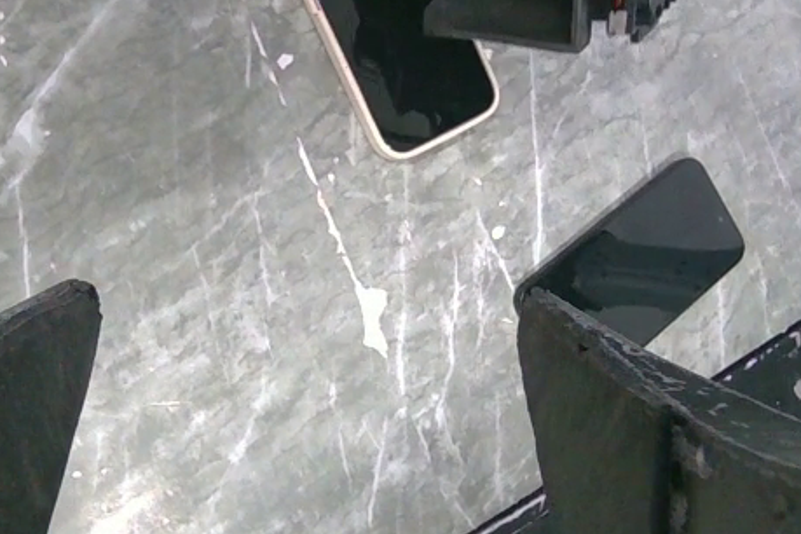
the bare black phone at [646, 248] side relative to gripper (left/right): right
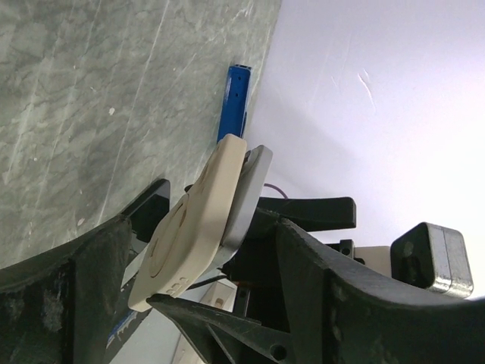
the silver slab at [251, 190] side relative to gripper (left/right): right
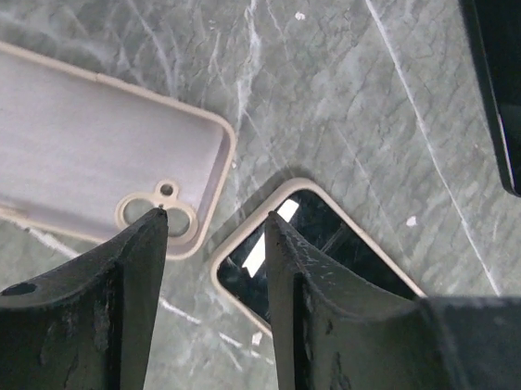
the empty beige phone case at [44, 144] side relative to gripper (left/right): left
